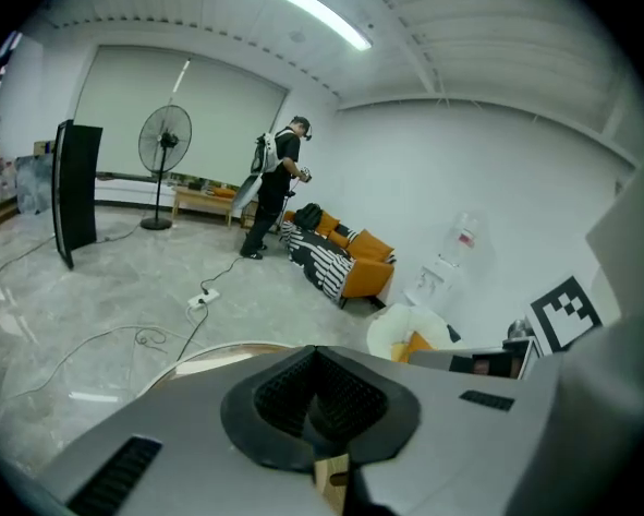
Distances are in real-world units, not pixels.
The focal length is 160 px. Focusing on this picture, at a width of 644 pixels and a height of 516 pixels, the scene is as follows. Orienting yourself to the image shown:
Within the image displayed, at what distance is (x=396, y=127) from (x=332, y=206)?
149.3 cm

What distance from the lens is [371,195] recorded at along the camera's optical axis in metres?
2.090

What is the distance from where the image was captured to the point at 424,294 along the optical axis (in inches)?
48.60

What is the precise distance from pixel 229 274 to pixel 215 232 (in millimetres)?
1010

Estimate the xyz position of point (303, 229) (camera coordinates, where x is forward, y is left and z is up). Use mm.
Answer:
(2335, 265, 411)

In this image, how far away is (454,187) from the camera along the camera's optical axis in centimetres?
133.8

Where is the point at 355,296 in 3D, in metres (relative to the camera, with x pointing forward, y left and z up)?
(1.612, -0.342, -0.383)

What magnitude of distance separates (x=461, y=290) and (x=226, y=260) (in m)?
2.270

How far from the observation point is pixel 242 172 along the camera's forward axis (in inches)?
98.74

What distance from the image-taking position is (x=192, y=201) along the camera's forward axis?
1.758 metres

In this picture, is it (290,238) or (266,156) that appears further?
(290,238)

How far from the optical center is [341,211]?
245.6 centimetres

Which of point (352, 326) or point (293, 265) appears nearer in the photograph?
point (352, 326)

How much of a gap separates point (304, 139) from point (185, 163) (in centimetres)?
204.9

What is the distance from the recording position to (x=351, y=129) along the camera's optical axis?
2401 mm

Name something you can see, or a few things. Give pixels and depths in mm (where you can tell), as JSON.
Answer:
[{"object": "orange sofa", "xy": [366, 265], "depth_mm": 1467}, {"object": "fan", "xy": [166, 134]}, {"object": "person", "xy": [280, 183], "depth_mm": 1576}]

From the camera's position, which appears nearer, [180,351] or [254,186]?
[180,351]

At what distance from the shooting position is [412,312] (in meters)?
1.113
